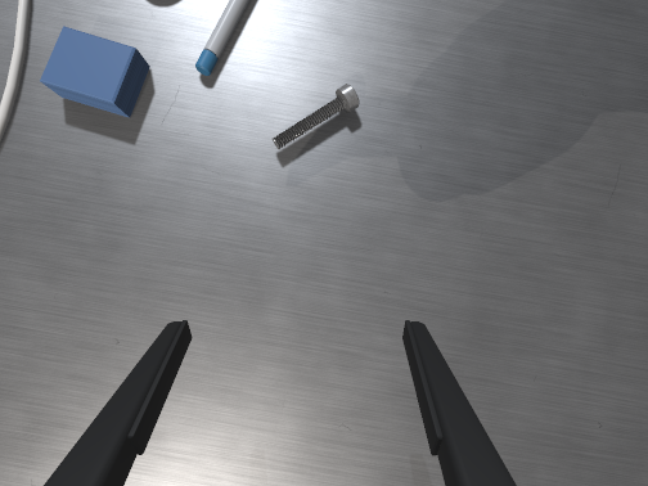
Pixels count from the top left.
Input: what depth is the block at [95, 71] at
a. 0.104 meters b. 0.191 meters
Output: b.
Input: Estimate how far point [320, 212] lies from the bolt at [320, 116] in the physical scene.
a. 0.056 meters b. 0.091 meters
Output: a.
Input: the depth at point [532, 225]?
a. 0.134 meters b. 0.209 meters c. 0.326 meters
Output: b.
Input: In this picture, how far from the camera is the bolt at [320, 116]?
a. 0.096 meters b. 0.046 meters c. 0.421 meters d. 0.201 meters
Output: d.
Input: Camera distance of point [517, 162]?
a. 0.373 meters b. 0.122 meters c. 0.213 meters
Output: c.
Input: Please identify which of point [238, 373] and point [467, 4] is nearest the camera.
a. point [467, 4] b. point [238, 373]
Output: b.
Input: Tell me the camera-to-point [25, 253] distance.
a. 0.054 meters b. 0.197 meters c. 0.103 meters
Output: b.
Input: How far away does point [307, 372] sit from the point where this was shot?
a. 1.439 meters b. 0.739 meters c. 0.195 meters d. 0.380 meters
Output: c.
